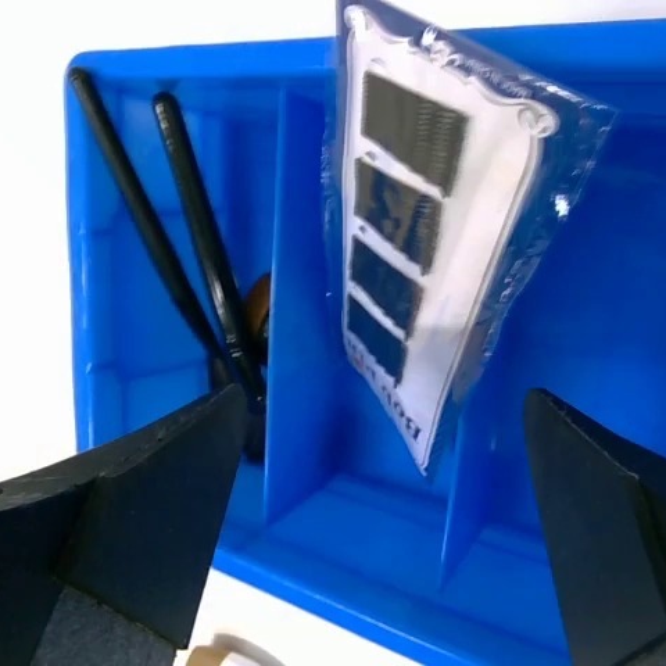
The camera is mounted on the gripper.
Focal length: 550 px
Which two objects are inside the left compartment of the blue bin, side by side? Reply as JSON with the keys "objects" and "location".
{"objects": ["black stick", "black stick"], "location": "left compartment of the blue bin"}
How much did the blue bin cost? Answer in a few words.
Can't tell from the photo.
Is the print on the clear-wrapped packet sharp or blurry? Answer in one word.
Blurry
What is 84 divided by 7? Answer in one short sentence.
84 divided by 7 is 12.
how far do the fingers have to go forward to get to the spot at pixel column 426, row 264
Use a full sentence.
Counting only the direction the gripper points, the spot at pixel column 426, row 264 is ahead of the jaw tips by 0.039 meters.
